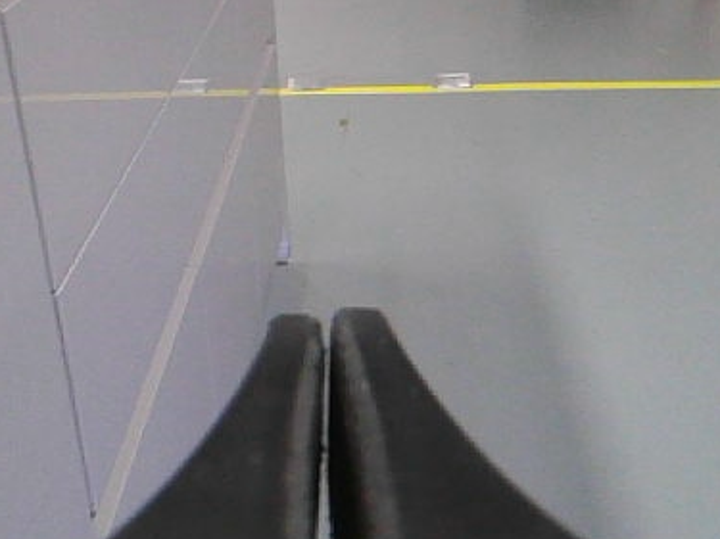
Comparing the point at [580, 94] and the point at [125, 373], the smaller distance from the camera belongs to the point at [125, 373].
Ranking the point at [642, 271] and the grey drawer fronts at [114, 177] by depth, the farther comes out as the point at [642, 271].
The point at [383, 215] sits 201 cm from the camera.
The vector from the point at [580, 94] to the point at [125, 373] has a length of 203 cm.
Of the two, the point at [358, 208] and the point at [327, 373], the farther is the point at [358, 208].
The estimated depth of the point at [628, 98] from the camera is 254 cm.
